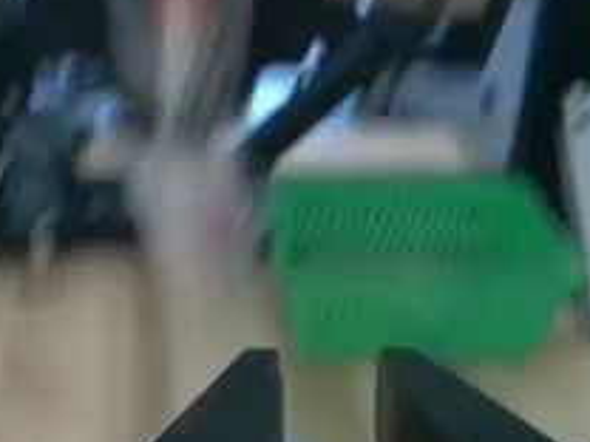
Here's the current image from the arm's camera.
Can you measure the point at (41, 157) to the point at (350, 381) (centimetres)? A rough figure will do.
24 cm

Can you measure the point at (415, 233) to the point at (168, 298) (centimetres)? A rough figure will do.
15 cm

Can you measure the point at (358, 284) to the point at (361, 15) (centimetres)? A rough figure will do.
22 cm

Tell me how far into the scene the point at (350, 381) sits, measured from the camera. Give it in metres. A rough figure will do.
Estimated at 0.47 m.

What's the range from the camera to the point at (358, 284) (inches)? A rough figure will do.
Estimated at 18 in.

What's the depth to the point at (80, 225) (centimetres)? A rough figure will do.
Roughly 56 cm from the viewpoint.

